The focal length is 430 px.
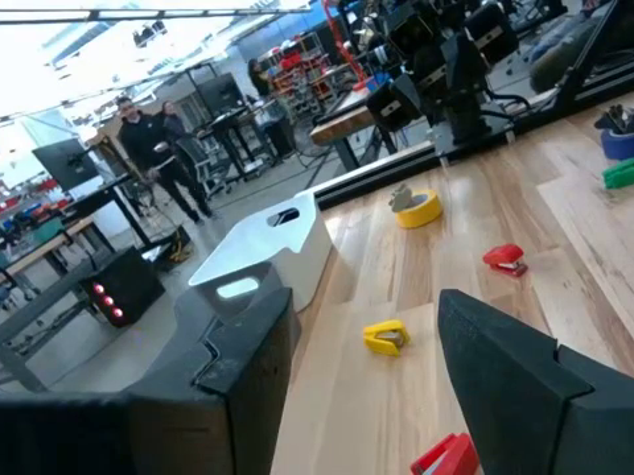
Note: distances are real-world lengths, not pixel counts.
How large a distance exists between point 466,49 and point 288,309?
19.37 inches

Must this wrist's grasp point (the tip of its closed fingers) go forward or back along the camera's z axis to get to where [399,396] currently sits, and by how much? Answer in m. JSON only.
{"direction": "forward", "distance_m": 0.220}

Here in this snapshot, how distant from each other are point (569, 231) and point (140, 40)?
18.007ft

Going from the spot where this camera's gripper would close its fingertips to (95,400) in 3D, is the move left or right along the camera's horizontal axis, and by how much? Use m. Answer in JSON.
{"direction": "left", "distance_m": 0.033}

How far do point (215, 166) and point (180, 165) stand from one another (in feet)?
1.838

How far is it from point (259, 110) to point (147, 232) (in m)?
1.897

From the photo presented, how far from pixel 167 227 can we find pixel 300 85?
7.262 feet

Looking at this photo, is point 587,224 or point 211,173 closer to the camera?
point 587,224

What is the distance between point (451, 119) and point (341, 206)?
241 mm

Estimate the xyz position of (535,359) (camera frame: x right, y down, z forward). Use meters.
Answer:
(0.036, 0.020, 0.068)

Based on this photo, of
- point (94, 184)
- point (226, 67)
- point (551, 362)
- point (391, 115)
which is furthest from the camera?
point (226, 67)

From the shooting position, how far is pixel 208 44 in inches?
200.00

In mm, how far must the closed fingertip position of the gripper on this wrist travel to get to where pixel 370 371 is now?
279

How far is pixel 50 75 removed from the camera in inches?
174.09

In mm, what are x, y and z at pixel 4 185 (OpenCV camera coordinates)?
(-2695, -450, 3780)

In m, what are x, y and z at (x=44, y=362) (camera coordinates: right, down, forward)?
(-2.251, 1.033, 3.589)

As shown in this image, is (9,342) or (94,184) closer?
(9,342)

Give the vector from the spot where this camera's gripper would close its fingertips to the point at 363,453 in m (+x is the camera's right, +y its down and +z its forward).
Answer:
(0.019, 0.133, 0.190)

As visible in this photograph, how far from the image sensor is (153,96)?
4995mm

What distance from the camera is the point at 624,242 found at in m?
0.352

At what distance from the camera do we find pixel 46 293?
329.8cm

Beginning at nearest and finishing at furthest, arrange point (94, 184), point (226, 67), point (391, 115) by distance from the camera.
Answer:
1. point (391, 115)
2. point (94, 184)
3. point (226, 67)

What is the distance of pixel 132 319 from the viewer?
346.0 cm

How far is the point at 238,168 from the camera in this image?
5158 millimetres

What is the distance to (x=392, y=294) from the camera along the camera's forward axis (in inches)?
17.92

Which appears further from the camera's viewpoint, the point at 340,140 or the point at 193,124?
the point at 193,124

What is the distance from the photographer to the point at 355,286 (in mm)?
507
